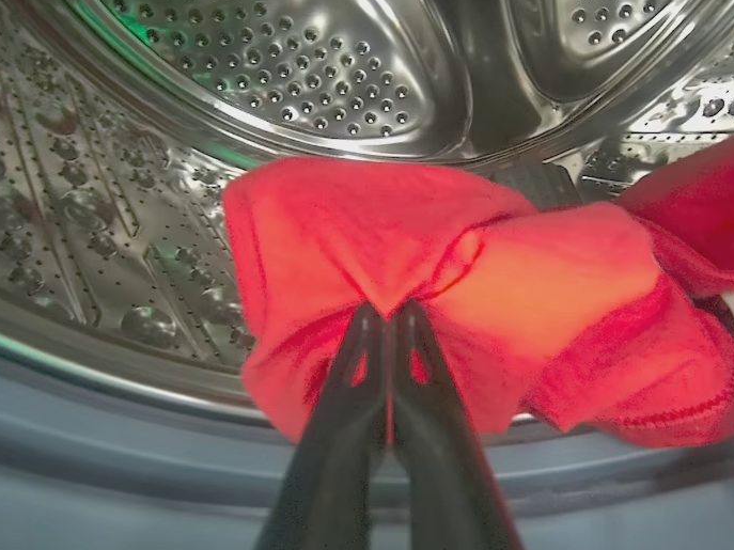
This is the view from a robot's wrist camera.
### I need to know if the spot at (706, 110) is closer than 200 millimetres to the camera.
No

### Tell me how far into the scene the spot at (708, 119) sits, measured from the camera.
12 inches

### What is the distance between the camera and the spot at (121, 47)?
14 inches

